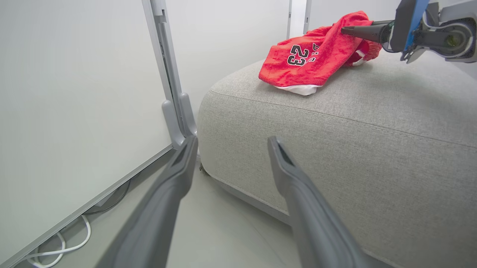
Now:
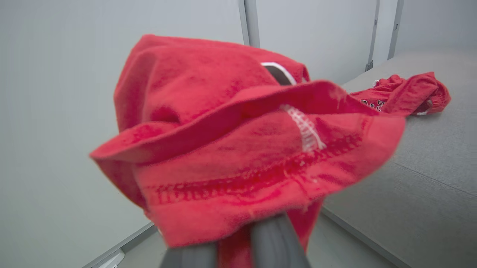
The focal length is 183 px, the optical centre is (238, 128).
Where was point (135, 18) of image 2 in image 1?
out of view
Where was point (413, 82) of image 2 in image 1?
[346, 22]
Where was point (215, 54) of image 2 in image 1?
moved
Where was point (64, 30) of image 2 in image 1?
out of view
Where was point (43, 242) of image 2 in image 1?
out of view
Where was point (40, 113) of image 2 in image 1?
out of view
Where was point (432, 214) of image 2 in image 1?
[403, 179]
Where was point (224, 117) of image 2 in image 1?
moved
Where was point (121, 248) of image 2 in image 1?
out of view
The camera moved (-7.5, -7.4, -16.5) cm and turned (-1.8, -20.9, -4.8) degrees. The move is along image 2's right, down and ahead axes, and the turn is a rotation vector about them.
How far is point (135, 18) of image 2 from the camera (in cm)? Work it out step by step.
In image 1: out of view, so can't triangulate
Depth ~ 44.6 cm
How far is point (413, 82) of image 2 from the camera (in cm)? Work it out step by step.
In image 1: (346, 22)
Lens distortion: too large to triangulate
Depth ~ 38.9 cm
